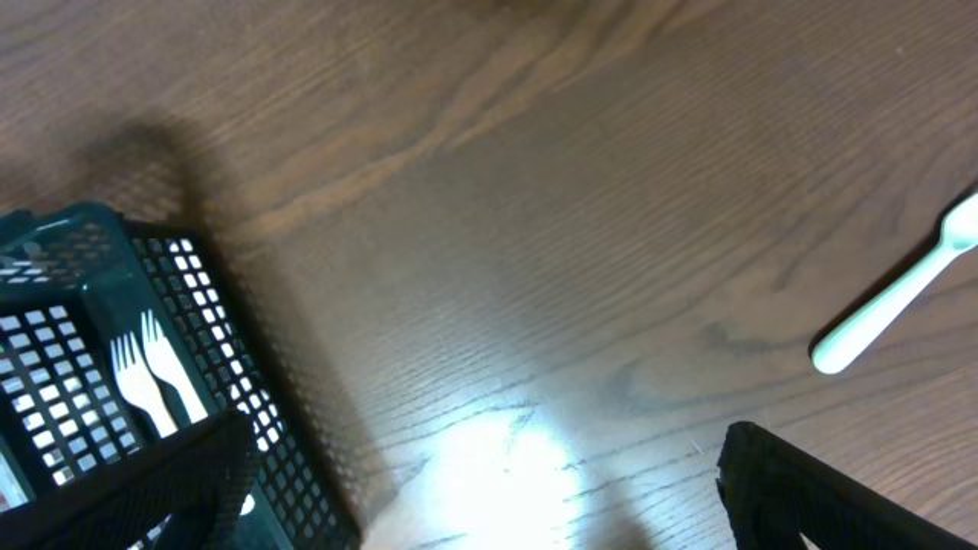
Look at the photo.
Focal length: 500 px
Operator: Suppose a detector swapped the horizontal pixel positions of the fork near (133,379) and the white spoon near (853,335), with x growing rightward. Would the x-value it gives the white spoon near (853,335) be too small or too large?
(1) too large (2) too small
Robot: 2
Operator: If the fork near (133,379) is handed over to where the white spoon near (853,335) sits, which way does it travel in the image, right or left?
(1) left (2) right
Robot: 2
